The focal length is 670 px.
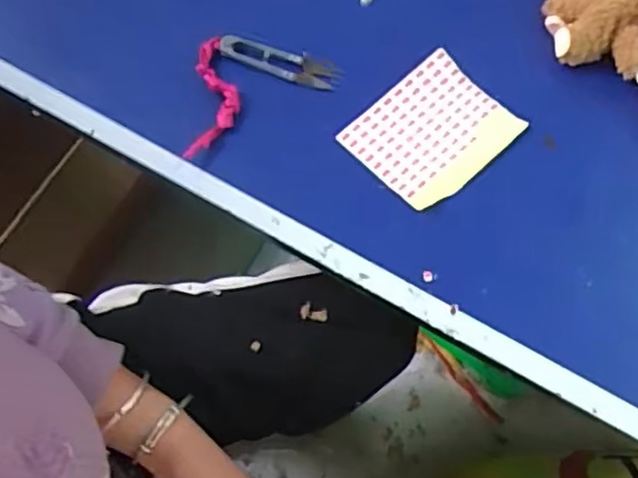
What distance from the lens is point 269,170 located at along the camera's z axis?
1.746 feet

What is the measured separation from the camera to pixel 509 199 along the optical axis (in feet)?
1.71

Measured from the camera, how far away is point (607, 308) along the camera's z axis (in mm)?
491

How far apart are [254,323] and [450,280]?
165mm

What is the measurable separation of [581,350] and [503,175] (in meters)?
0.14

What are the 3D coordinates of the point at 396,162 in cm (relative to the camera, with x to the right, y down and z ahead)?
(6.2, -6.1, 53.1)

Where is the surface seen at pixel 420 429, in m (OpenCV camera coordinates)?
(0.145, 0.273, 0.963)

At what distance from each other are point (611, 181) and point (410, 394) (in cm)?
53.9

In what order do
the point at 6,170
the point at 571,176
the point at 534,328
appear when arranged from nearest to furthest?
the point at 534,328
the point at 571,176
the point at 6,170

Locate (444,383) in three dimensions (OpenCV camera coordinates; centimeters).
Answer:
(18.2, 21.0, 97.9)

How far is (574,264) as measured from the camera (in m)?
0.50

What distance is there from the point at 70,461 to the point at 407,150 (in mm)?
343

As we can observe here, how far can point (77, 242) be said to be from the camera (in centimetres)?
88.9

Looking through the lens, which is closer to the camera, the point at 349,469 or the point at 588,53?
the point at 588,53

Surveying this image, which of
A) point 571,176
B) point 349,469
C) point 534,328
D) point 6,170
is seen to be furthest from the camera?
point 349,469

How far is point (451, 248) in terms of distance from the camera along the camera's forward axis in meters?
0.50

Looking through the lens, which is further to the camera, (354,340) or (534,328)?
(354,340)

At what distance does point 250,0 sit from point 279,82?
0.46 m

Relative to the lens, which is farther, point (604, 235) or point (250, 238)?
point (250, 238)

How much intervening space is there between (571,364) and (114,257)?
0.62 metres

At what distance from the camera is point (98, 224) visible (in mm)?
880

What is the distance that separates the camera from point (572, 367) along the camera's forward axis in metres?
0.47

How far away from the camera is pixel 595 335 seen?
18.98 inches
